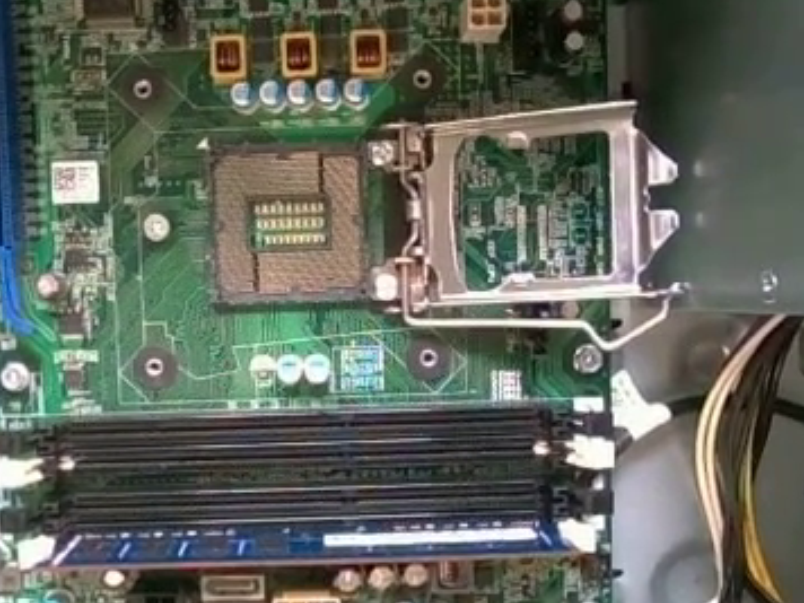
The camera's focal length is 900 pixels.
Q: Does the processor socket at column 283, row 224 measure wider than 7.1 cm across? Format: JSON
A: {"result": false}
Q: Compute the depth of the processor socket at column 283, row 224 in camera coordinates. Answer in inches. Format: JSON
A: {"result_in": 9.5}
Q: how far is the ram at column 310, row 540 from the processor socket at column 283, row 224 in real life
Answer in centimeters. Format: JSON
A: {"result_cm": 8.4}
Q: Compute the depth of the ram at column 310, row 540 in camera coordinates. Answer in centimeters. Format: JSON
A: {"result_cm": 23.3}
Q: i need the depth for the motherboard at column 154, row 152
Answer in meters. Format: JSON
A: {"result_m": 0.242}
